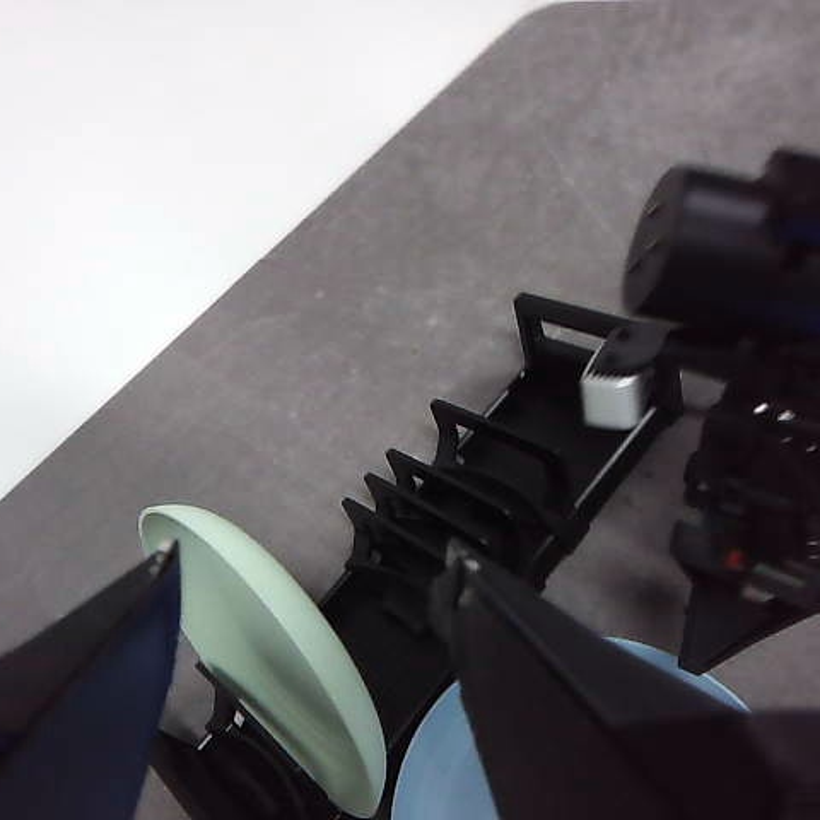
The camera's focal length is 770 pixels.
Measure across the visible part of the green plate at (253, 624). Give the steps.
True size ≈ 18.0 cm
Edge pixels: (145, 510), (385, 767)
Apparent size = √((385 − 145)² + (767 − 510)²) = 352 px
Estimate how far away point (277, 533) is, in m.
0.622
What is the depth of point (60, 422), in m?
0.820
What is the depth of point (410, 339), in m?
0.710
